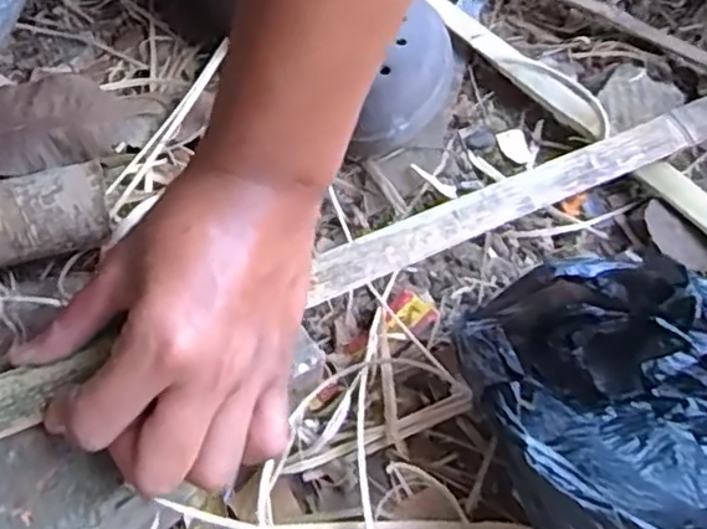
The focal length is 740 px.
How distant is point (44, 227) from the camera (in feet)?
1.201

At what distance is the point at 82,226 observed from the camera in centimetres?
37.4

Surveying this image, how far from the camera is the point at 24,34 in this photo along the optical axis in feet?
1.549

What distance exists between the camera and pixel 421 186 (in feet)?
1.440

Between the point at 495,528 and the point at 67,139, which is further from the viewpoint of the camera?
the point at 67,139

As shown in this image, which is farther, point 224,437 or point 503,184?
point 503,184

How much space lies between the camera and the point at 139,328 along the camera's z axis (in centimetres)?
25.5

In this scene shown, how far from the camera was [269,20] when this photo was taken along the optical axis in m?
0.240

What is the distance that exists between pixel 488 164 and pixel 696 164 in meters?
0.130

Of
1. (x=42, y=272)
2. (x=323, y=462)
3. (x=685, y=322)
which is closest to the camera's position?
(x=685, y=322)

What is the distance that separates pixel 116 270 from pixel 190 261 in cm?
3.9

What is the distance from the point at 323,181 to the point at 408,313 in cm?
12.7

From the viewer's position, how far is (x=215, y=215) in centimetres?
27.4

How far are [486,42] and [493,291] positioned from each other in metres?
0.165

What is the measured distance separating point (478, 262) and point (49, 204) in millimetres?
233

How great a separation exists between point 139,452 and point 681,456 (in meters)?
0.242

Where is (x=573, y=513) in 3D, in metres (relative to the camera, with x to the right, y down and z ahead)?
(0.073, 0.082, 0.269)

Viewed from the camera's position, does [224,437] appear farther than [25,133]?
No

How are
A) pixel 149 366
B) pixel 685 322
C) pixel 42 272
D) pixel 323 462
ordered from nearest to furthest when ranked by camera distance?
1. pixel 149 366
2. pixel 685 322
3. pixel 323 462
4. pixel 42 272

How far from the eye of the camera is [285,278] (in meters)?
0.298

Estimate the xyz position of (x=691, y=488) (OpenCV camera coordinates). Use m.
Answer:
(0.144, 0.094, 0.346)

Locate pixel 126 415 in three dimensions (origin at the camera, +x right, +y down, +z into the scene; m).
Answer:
(-0.079, 0.051, 0.259)

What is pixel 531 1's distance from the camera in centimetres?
52.2
